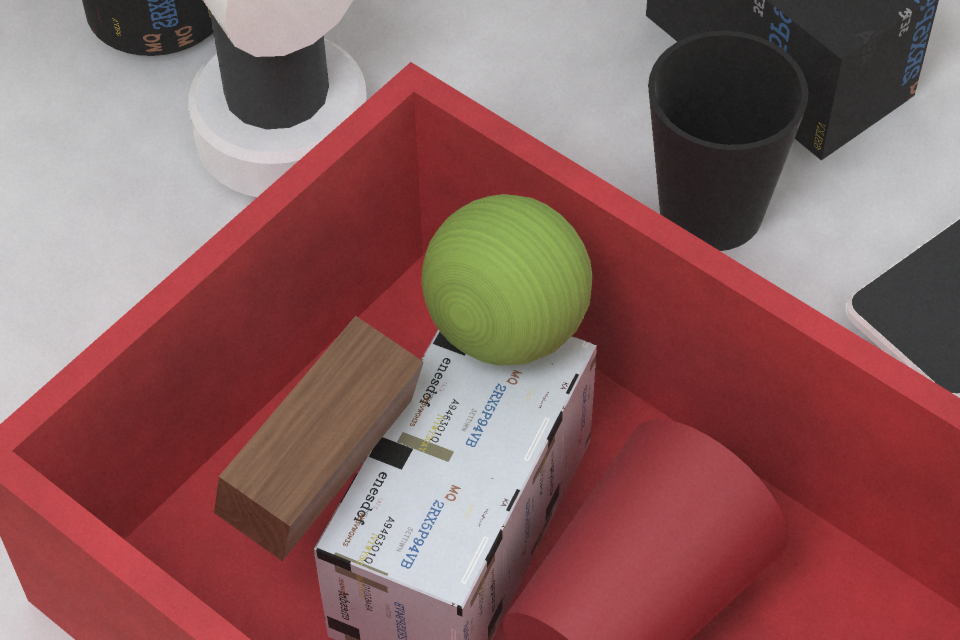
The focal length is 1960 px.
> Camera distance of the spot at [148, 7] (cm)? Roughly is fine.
99 cm
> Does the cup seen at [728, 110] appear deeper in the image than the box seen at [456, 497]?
yes
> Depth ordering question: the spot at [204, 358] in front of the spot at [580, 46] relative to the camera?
yes
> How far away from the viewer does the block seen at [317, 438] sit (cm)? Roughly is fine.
75 cm
